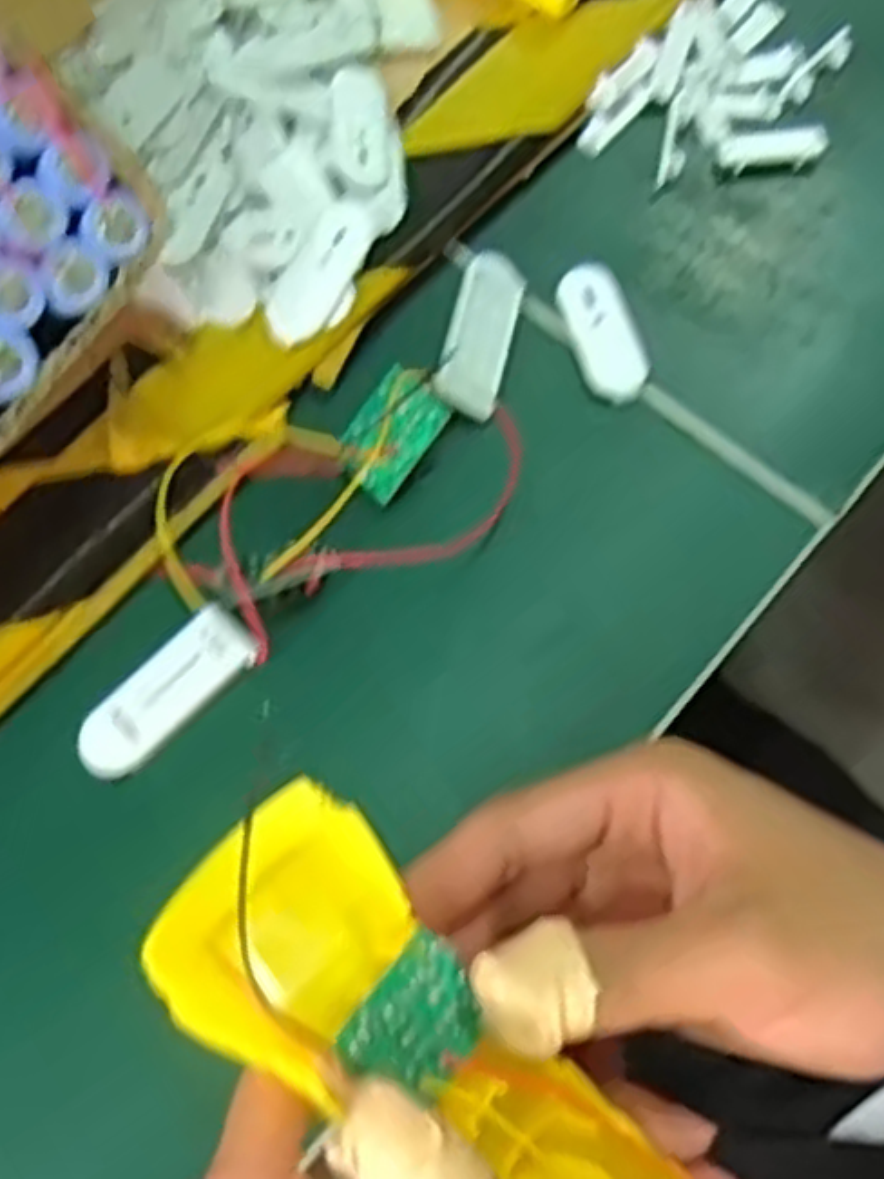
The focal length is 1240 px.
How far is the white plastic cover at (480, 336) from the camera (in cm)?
41.3
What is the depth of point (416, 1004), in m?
0.251
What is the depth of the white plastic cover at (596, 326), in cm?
41.6
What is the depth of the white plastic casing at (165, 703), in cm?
36.9
